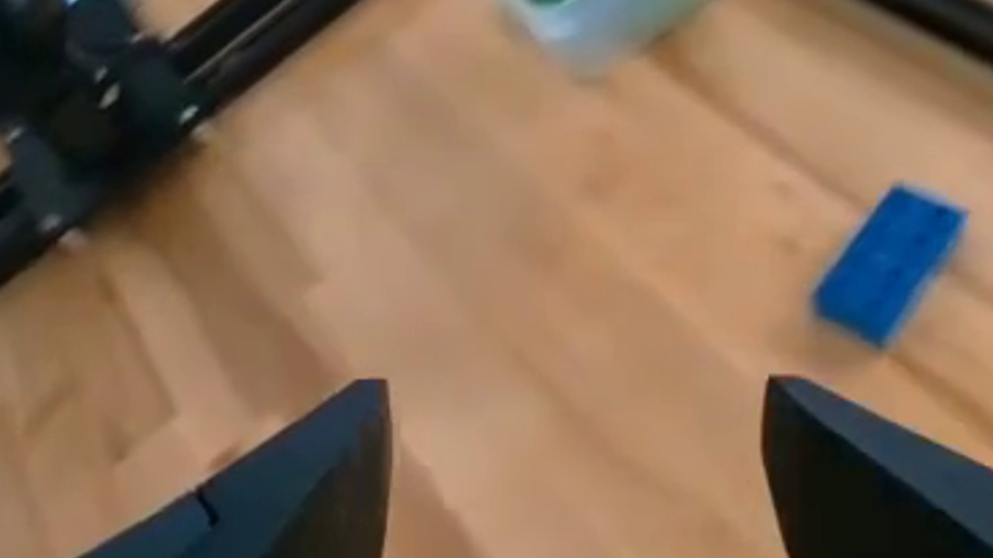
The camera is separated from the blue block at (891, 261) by 35.8cm.
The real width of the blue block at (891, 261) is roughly 3.4cm.
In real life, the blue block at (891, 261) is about 6.8cm long.
